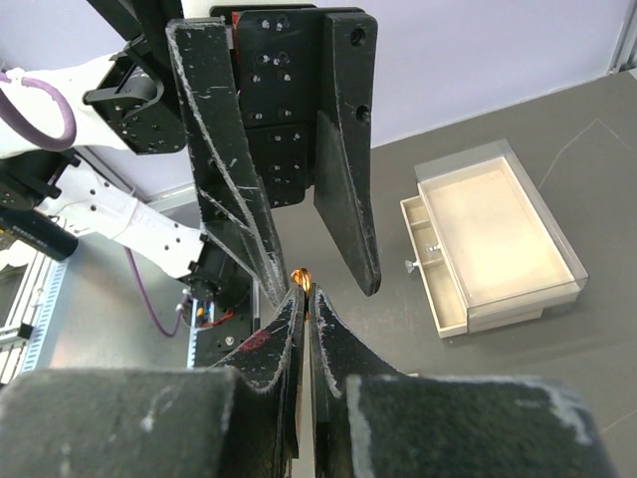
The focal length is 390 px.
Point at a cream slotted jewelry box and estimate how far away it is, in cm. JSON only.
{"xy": [496, 263], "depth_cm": 52.4}
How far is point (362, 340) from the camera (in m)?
0.574
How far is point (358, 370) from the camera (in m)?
0.075
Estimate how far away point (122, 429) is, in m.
0.031
